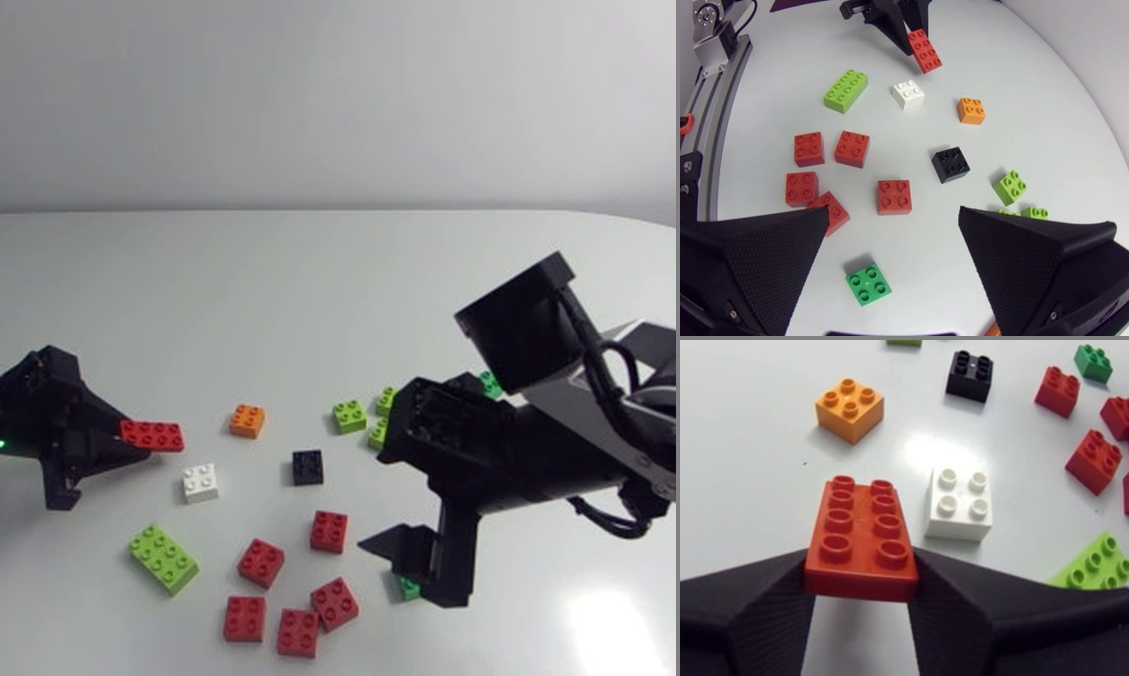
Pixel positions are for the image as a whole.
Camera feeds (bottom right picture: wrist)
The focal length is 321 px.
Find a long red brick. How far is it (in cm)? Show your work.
Pixel: (862, 532)
Edges: (812, 533), (908, 544)
Span in the image = √((908 − 812)² + (544 − 533)²) = 97 px
Real span ≈ 3.1 cm
Distance = focal length × real span / span in the image = 321 × 3.1 / 97 = 10.3 cm
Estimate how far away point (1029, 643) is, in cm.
3.7
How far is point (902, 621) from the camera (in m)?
0.135
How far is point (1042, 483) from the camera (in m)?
0.176
